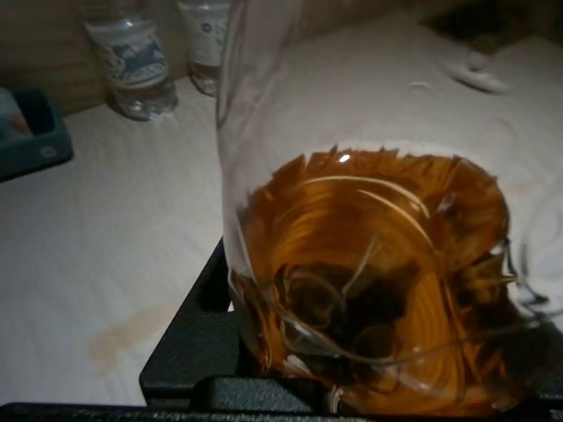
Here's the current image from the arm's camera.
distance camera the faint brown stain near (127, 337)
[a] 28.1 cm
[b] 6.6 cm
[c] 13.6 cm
a
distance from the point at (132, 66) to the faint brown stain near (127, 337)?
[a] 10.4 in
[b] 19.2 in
a
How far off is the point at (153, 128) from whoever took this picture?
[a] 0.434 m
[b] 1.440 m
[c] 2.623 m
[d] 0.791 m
a
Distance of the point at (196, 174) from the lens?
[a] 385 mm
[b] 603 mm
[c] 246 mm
a
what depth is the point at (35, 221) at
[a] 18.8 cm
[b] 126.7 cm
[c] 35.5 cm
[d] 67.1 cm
c
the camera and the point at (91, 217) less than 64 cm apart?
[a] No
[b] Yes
b
